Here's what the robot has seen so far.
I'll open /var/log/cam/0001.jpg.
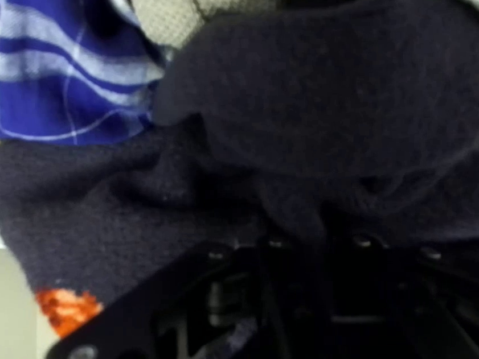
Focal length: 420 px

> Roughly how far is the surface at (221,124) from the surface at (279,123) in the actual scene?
1.8 cm.
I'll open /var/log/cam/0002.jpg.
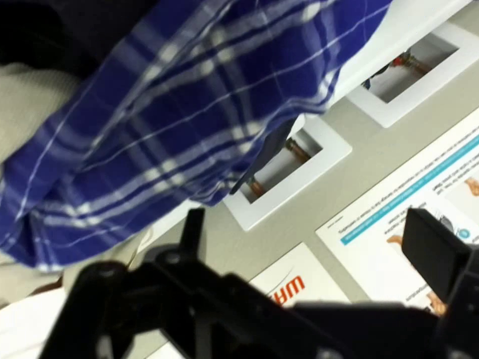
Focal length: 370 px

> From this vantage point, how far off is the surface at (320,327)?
8.9 cm.
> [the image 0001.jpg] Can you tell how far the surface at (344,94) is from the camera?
11.0 cm.
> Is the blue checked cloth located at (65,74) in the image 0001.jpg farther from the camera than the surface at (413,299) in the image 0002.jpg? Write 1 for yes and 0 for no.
0
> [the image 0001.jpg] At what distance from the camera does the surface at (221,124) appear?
12.2 cm.
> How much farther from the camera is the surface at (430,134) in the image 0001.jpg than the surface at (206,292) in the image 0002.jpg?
2.5 cm.
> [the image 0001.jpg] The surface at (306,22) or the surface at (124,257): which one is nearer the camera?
The surface at (306,22).
